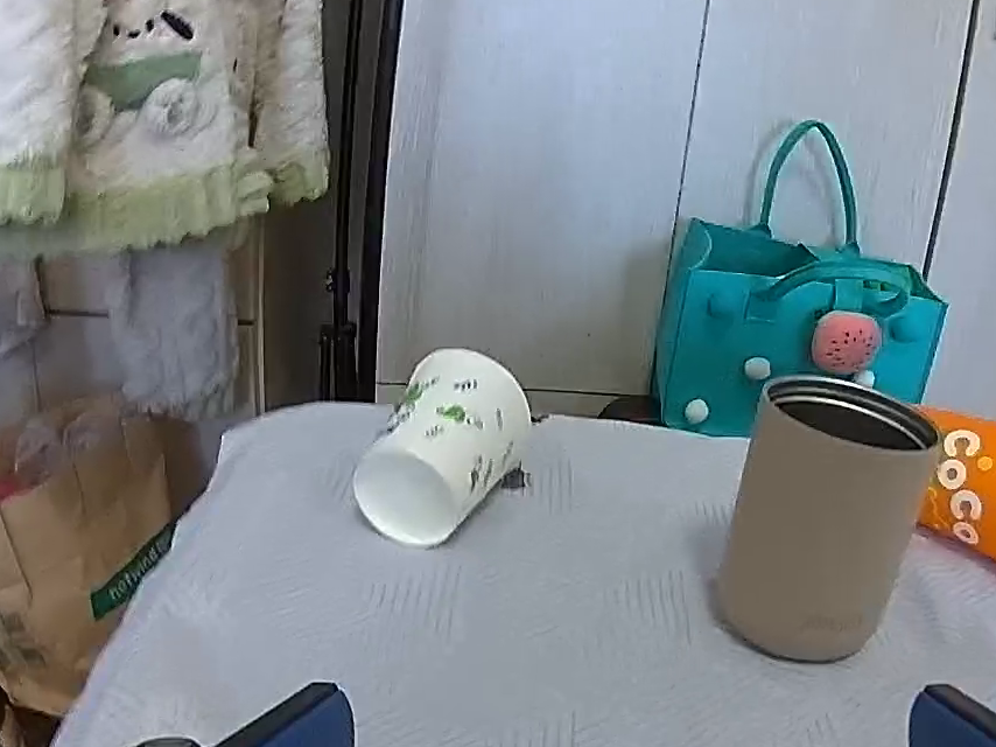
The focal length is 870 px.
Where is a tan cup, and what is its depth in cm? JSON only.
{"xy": [821, 524], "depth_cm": 32.7}
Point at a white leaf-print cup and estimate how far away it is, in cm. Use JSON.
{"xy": [441, 460], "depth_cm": 37.2}
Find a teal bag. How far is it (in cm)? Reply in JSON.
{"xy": [799, 327], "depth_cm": 87.0}
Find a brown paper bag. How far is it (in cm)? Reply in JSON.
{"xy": [51, 552], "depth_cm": 82.6}
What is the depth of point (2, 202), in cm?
45.0
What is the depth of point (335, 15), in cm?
99.6
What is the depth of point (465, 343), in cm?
102.9
